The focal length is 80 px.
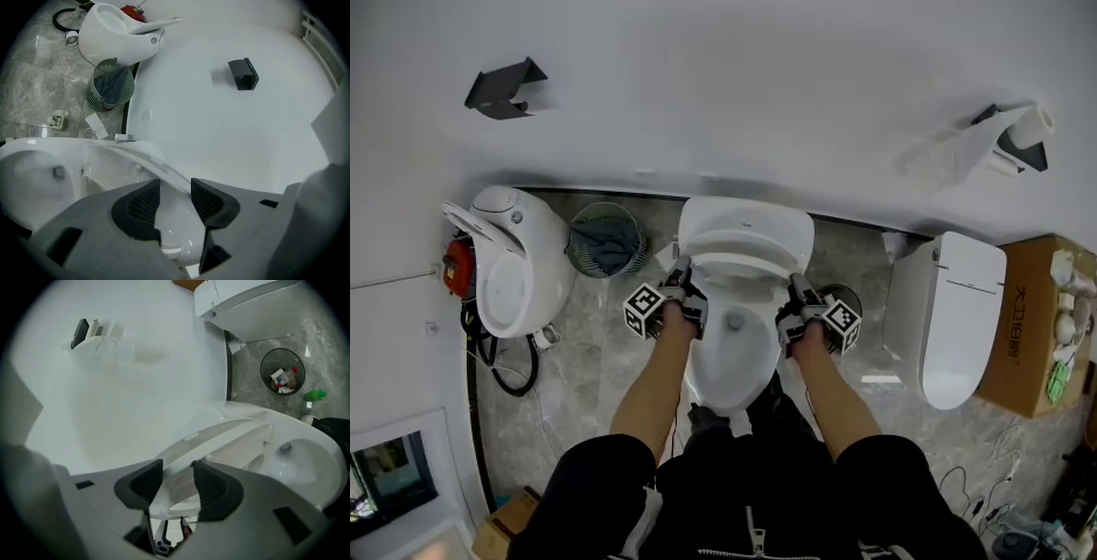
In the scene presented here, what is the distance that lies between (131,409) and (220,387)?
0.69 meters

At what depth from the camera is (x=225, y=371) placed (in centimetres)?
62.2

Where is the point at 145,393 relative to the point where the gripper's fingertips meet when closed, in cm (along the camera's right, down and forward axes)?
(-15.7, -18.0, 28.9)

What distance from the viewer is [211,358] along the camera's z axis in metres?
0.52

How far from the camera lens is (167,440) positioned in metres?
0.52

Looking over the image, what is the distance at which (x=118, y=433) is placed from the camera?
37.7cm

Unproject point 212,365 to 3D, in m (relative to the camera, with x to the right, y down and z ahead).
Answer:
(0.268, -0.409, 0.540)

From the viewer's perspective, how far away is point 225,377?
0.63m

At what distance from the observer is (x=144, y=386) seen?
0.38 m

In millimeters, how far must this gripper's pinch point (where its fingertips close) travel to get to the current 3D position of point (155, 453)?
454

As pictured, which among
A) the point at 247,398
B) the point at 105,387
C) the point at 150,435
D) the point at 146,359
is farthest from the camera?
the point at 247,398

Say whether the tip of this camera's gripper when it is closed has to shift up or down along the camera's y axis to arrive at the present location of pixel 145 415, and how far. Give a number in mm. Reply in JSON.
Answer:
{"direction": "up", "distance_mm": 69}

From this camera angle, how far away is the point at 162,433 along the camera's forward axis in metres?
0.49

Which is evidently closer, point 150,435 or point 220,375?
point 150,435

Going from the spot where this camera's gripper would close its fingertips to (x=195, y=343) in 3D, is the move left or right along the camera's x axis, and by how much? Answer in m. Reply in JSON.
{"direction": "right", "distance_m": 0.125}

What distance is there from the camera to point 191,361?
45.8 centimetres

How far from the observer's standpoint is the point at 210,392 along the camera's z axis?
58.6cm

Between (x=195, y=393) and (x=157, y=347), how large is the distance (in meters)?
0.35

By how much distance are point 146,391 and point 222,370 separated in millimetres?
645

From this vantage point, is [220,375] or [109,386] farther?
[220,375]

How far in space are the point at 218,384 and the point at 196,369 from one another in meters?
0.25

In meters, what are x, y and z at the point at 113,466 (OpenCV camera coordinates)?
(-0.401, 0.297, 0.393)

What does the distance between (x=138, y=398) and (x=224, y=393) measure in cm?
69.3

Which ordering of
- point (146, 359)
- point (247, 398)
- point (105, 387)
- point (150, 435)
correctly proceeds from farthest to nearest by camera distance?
point (247, 398) > point (150, 435) > point (146, 359) > point (105, 387)

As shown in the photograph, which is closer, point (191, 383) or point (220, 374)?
point (191, 383)

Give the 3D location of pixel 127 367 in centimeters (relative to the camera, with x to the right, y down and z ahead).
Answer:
(-24.2, -24.6, 32.4)

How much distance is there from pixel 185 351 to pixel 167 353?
0.387ft
